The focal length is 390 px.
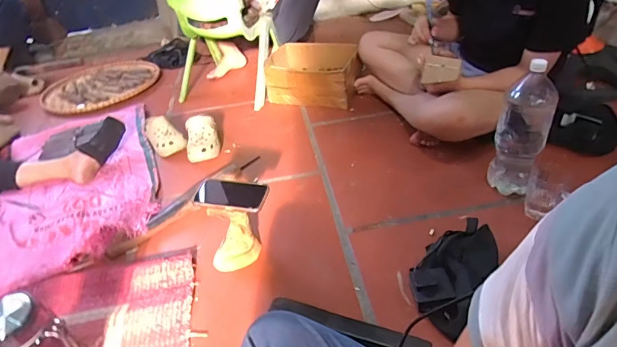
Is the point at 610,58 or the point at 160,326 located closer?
the point at 160,326

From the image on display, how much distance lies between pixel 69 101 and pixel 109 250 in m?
0.973

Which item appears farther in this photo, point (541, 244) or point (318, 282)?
point (318, 282)

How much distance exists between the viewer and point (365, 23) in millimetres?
2096

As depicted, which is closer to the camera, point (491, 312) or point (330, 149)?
point (491, 312)

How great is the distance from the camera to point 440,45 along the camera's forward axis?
4.288ft

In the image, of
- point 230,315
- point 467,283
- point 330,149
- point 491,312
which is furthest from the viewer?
point 330,149

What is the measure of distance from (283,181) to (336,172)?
0.153m

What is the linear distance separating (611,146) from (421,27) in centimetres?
60.1

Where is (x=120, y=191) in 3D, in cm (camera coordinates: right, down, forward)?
(-54.3, 5.0, 111.2)

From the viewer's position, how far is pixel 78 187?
113.1 cm

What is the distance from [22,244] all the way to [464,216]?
1095mm

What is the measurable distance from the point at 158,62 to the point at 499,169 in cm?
156.3

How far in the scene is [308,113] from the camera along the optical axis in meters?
1.408

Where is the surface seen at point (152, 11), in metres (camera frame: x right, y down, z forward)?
(-0.906, -0.944, 2.235)

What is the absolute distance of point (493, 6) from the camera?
108.7cm

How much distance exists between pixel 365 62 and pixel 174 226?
85.1cm

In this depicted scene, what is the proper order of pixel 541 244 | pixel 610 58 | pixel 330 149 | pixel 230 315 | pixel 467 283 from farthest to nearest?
pixel 610 58 > pixel 330 149 > pixel 230 315 > pixel 467 283 > pixel 541 244

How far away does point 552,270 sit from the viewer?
0.228 metres

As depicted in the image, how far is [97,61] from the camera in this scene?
74.88 inches

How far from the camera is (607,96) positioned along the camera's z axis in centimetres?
123.3

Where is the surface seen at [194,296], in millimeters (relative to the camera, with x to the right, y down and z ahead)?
(-242, 261, 822)

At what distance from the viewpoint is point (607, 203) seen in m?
0.197
